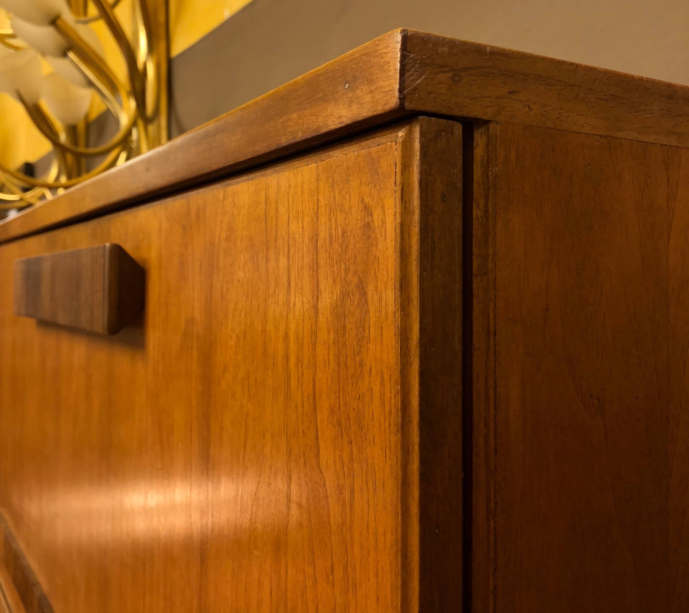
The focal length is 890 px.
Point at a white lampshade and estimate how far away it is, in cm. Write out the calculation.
Position in the image: (51, 37)
Endpoints: (14, 31), (101, 45)
Size in the image = √((101 - 14)² + (45 - 31)²) = 88 px
Physical size ≈ 8.5 cm
Depth = focal length × physical size / size in the image = 890 × 8.5 / 88 = 86.0 cm
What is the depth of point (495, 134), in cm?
36.2
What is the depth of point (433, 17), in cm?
59.9
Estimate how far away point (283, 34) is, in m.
0.742
